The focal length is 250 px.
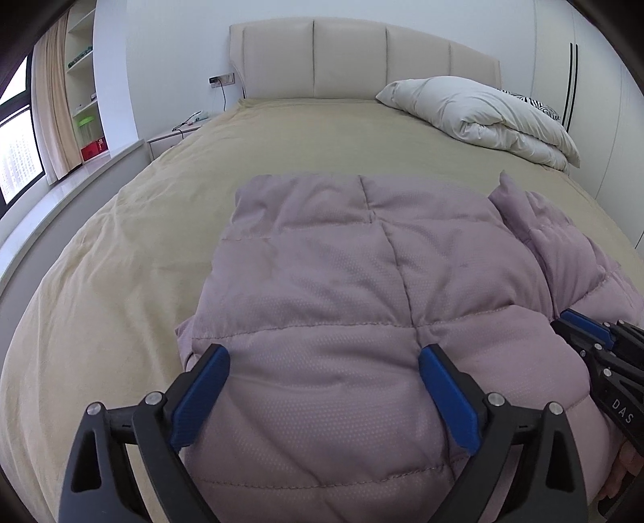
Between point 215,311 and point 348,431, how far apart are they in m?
0.090

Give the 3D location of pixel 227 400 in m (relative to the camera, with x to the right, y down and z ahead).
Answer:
(-0.043, 0.056, 0.096)

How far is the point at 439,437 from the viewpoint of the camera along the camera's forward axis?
0.082 meters

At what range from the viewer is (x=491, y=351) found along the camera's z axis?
106 millimetres

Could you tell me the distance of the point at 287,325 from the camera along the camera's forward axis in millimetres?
119

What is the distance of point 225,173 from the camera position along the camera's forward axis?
1.197ft

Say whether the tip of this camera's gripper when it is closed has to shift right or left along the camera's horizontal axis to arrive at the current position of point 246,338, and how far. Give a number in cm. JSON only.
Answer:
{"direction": "left", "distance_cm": 3.7}

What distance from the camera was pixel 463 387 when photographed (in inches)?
2.87

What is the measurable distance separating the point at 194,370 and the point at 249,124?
2.777 feet

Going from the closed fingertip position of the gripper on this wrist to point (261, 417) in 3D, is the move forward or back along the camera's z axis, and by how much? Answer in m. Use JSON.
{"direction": "back", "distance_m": 0.039}

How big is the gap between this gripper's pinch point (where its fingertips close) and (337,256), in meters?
0.050

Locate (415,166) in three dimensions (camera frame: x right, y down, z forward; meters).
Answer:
(0.181, -0.212, 0.416)

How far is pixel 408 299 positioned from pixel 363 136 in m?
0.579

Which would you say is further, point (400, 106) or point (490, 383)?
point (400, 106)

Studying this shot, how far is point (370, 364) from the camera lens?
0.107m

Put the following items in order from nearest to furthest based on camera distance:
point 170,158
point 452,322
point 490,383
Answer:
1. point 490,383
2. point 452,322
3. point 170,158

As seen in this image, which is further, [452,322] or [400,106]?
[400,106]

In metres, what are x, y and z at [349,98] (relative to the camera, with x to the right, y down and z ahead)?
(0.169, -1.070, 1.194)

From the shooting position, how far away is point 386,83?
1.116 m

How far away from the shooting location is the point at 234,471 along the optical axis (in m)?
0.074

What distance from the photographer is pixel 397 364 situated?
10.8cm

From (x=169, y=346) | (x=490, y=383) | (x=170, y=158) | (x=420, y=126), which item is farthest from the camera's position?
(x=420, y=126)

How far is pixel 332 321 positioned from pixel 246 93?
1.631m

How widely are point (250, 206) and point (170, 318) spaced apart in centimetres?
10.7

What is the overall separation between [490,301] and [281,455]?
5.40 inches

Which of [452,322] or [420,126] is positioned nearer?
[452,322]

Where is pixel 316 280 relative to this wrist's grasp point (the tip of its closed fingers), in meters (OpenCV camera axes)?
(-0.002, -0.033, 0.002)
